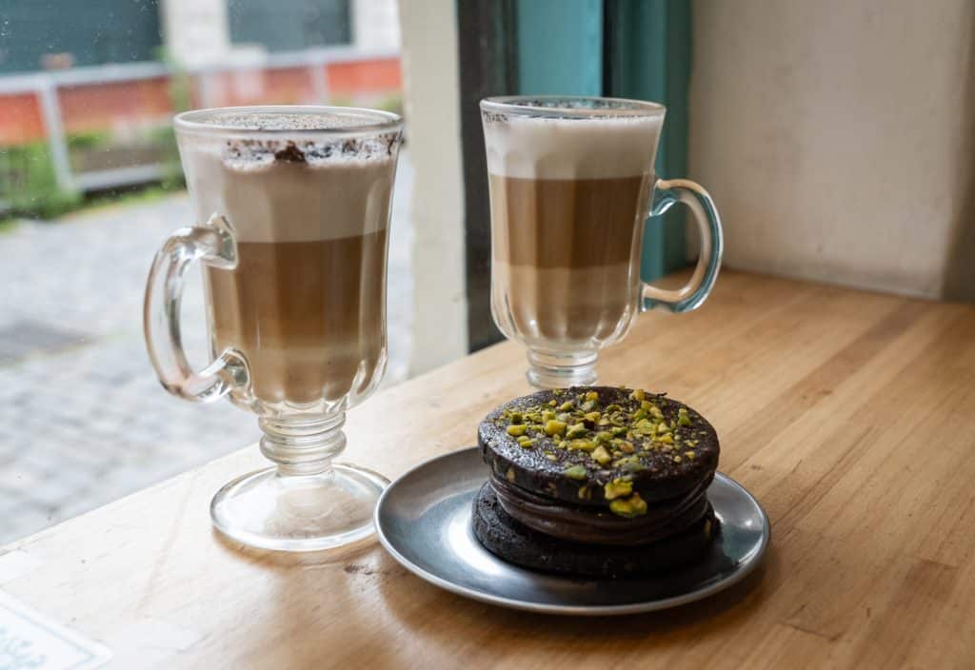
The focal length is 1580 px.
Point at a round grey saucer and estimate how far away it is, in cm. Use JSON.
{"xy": [487, 579], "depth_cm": 51.5}
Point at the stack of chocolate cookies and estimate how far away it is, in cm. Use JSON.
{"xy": [596, 482], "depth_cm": 50.0}
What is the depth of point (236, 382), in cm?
54.8
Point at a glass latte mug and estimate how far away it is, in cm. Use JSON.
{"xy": [284, 305], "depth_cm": 54.3}
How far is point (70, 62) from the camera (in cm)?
72.4
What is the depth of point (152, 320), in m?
0.52
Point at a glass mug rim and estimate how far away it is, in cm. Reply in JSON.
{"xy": [229, 128], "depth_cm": 51.8}
